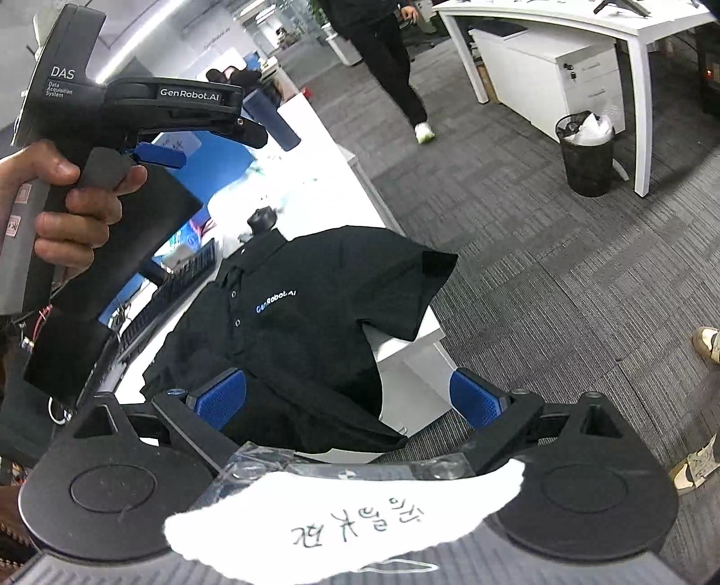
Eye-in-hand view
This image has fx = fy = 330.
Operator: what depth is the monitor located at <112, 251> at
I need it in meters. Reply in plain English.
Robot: Looking through the camera, the monitor located at <112, 251> is about 0.680 m away.
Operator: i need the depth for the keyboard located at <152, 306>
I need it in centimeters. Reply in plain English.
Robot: From the lens, the keyboard located at <152, 306> is about 77.4 cm away.
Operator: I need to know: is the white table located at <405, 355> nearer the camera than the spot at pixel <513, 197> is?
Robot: Yes.
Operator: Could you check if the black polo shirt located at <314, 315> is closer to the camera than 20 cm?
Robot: No.
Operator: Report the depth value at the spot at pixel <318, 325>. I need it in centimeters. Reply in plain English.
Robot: Looking through the camera, the spot at pixel <318, 325> is about 41.0 cm away.
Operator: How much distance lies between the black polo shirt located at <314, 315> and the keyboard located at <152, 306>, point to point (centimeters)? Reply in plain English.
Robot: The distance of the black polo shirt located at <314, 315> from the keyboard located at <152, 306> is about 58.8 cm.
